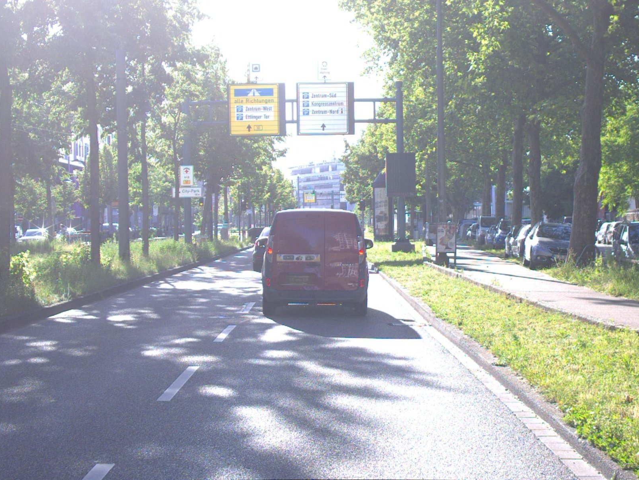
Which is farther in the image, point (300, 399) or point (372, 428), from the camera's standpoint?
point (300, 399)

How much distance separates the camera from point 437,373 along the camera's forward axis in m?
14.0

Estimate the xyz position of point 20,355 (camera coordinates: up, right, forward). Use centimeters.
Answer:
(-132, -344, 1583)

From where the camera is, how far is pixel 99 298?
25.4 m

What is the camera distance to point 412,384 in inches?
515

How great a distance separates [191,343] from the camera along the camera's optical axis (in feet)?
57.4

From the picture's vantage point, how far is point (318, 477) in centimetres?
826

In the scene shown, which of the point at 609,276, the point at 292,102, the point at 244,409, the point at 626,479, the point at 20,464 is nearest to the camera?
the point at 626,479

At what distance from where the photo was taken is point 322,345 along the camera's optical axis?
17.1 meters

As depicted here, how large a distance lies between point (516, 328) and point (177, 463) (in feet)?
29.8

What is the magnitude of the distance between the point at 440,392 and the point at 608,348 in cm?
266

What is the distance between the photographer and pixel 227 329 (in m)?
20.0

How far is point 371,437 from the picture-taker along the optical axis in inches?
388

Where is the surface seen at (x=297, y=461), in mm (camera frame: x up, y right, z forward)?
(-1411, -141, 8814)

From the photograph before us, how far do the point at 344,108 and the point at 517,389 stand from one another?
157 ft

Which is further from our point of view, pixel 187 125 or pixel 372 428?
pixel 187 125

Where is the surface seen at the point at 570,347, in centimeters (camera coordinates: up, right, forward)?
(-115, 270, 1471)

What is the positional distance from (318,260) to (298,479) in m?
13.4

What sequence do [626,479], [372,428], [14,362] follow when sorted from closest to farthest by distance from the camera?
[626,479] < [372,428] < [14,362]

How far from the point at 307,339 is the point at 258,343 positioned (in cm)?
101

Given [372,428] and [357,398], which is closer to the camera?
[372,428]

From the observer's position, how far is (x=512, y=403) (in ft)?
38.3

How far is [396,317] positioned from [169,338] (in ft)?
19.0
